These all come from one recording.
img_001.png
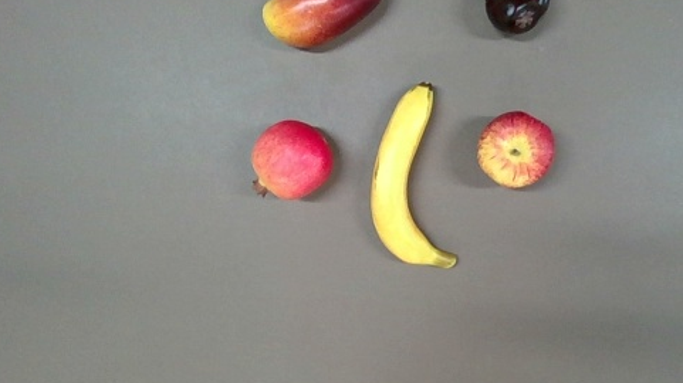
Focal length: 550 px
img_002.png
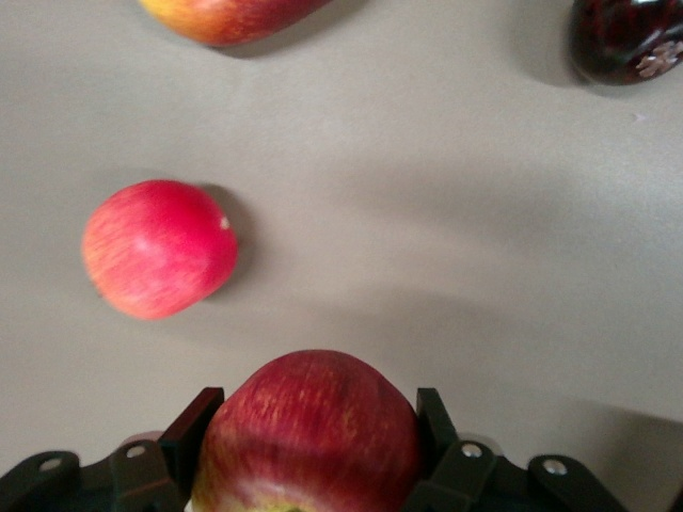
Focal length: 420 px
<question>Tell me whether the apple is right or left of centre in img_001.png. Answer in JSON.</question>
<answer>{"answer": "right"}</answer>
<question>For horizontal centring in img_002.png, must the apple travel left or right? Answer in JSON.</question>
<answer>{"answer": "right"}</answer>
